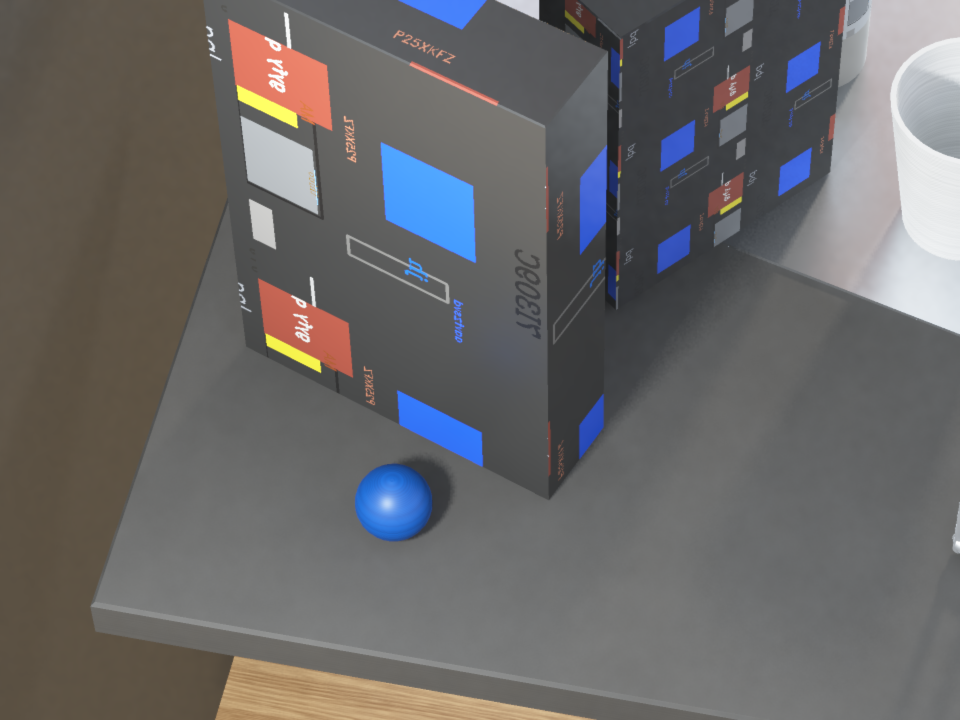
The distance from the camera to the surface at (194, 258) is 238cm.
From the ball located at (393, 502) to the box located at (423, 215) it is 17cm.
The segment joining the surface at (348, 223) and the surface at (512, 0) has a length of 34cm.
The ball located at (393, 502) has a depth from the camera of 178cm.
The surface at (510, 0) appears at a camera distance of 203cm.
The box located at (423, 215) is at a depth of 169cm.
Seen from the camera, the surface at (348, 223) lies at a depth of 174cm.
